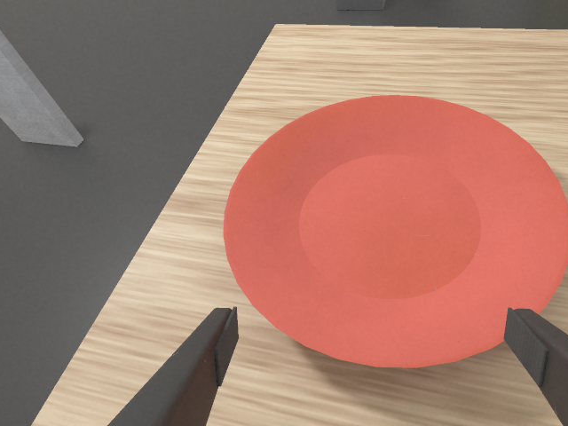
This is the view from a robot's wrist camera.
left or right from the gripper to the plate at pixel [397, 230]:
right
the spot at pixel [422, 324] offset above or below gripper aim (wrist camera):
down by 4.1 cm
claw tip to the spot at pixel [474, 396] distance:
10.0 cm
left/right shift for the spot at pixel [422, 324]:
right by 3.5 cm
